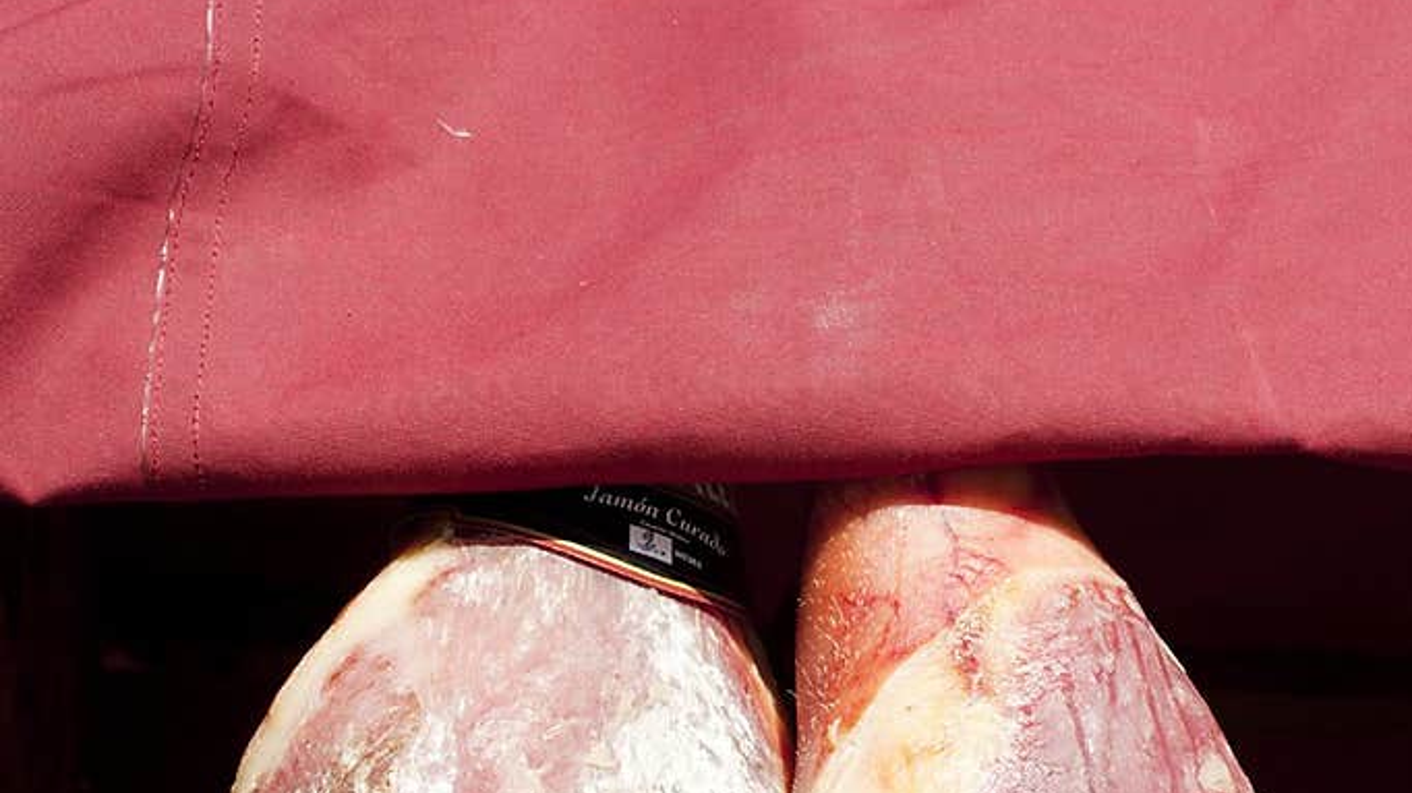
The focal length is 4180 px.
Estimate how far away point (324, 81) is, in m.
1.51
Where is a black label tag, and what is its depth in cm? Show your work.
Position in the image: (632, 531)
Opposite edges: (458, 497), (740, 557)
Apparent size = sqrt((740 - 458)**2 + (557 - 497)**2) = 288 px
True size ~ 10.6 cm
Distance = focal length * true size / apparent size = 4180 * 10.6 / 288 = 153.8 cm
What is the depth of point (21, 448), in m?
1.49
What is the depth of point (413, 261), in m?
1.50
